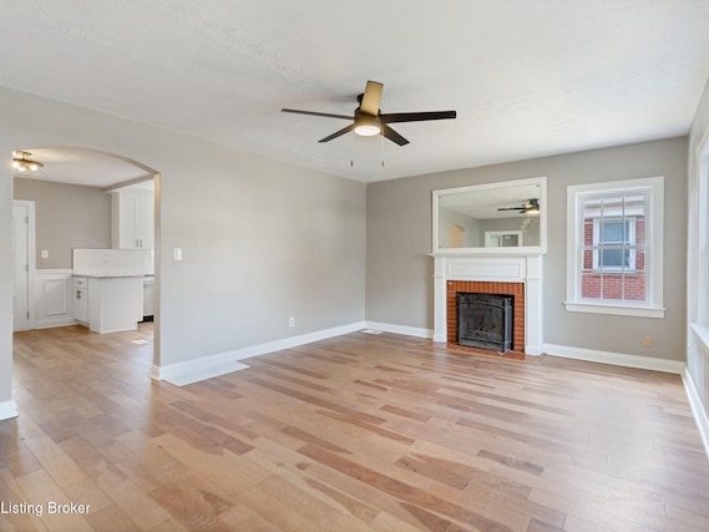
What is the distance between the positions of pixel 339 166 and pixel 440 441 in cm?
400

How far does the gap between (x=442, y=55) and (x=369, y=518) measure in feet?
9.01

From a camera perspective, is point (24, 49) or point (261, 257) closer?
point (24, 49)

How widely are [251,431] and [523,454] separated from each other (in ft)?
6.09

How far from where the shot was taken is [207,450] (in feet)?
8.17

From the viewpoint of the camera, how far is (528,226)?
5154mm

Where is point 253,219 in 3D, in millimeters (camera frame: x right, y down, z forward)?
(-1293, -586, 4883)

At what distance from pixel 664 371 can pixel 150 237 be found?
8.41m

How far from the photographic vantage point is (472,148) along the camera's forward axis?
15.2 feet

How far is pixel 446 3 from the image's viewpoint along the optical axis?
2.03 m

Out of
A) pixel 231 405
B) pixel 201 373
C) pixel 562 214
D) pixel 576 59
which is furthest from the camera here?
pixel 562 214

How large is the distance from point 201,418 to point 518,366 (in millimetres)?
3439

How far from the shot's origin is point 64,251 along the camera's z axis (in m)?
6.86

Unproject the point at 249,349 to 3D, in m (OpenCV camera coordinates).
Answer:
(-1.33, 1.06, 4.85)

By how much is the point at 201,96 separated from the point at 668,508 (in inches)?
160

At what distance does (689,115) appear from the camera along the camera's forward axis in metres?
3.57

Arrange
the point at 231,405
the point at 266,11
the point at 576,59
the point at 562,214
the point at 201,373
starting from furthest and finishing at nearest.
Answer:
1. the point at 562,214
2. the point at 201,373
3. the point at 231,405
4. the point at 576,59
5. the point at 266,11

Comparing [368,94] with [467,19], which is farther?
[368,94]

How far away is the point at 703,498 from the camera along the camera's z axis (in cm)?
205

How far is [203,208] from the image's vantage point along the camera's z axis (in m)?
4.32

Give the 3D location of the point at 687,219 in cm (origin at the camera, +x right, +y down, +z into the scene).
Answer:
(354, -49, 415)

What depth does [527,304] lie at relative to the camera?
16.6 ft

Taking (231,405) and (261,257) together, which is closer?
(231,405)
